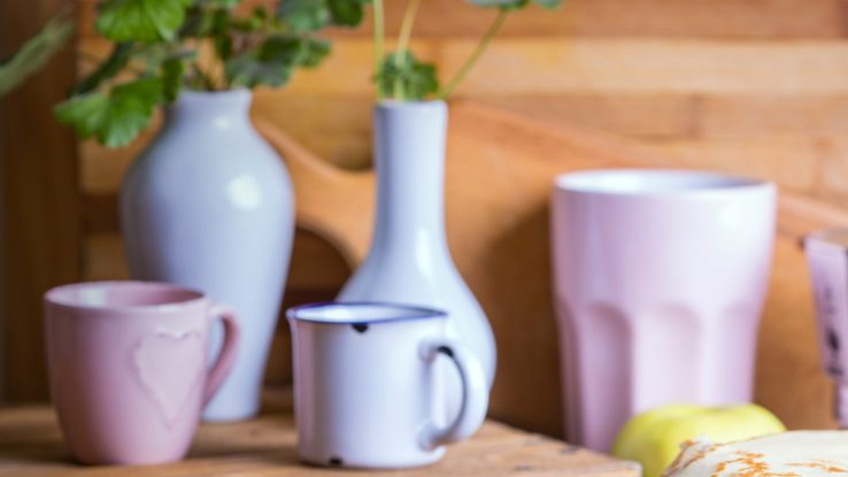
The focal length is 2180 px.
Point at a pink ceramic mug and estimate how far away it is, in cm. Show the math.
Location: (655, 292)
Endpoints: (606, 449), (695, 172)
Size in pixels = √((695 - 606)² + (449 - 172)²) = 291 px
Physical size ≈ 13.9 cm
Depth = focal length × physical size / size in pixels = 2180 × 13.9 / 291 = 104.1 cm
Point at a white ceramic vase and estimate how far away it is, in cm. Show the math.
Location: (215, 227)
Endpoints: (190, 92), (251, 414)
Size in pixels = √((251 - 190)² + (414 - 92)²) = 328 px
Physical size ≈ 14.9 cm
Depth = focal length × physical size / size in pixels = 2180 × 14.9 / 328 = 99.0 cm
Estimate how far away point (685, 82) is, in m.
1.136
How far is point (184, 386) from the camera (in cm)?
89.3
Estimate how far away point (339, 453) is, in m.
0.883
